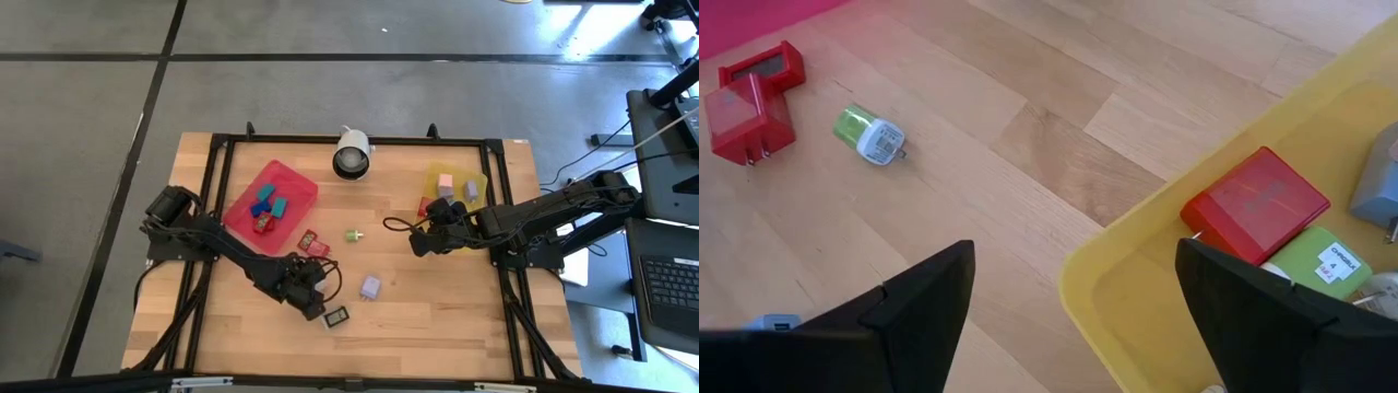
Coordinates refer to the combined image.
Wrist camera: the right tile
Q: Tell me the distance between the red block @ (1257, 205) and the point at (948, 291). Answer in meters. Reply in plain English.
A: Measured in 3D, the distance from the red block @ (1257, 205) to the point at (948, 291) is 0.164 meters.
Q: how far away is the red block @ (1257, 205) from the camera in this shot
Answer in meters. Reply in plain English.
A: The distance from the camera to the red block @ (1257, 205) is 0.182 meters.
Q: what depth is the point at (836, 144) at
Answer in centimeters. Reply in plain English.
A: The point at (836, 144) sits 27.2 centimeters from the camera.
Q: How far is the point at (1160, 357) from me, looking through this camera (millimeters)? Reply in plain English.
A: In camera coordinates, the point at (1160, 357) has a depth of 191 millimeters.
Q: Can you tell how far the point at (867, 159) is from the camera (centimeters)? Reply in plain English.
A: From where the picture was taken, the point at (867, 159) is about 24.3 centimeters away.
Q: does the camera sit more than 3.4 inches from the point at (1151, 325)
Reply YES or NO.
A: YES
